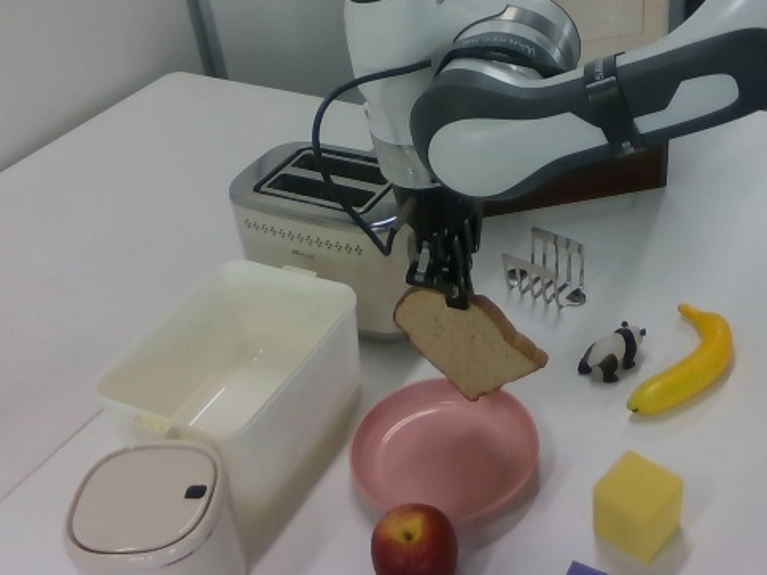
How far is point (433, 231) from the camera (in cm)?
84.8
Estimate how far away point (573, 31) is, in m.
0.74
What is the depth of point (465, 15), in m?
0.71
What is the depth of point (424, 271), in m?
0.86
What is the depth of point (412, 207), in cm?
83.7
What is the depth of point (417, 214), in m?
0.84
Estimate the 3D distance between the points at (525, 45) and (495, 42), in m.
0.02
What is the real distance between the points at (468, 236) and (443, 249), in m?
0.04
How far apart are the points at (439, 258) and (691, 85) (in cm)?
34.0
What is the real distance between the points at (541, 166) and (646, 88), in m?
0.09
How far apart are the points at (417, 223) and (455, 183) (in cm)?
18.3
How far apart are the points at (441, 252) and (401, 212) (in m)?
0.05
